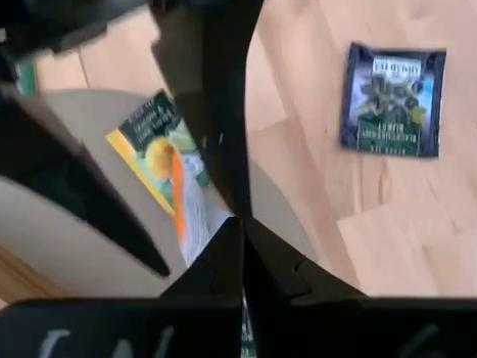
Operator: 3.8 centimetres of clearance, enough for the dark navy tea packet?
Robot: No.
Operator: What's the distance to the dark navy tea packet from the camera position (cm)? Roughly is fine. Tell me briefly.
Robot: Roughly 23 centimetres.
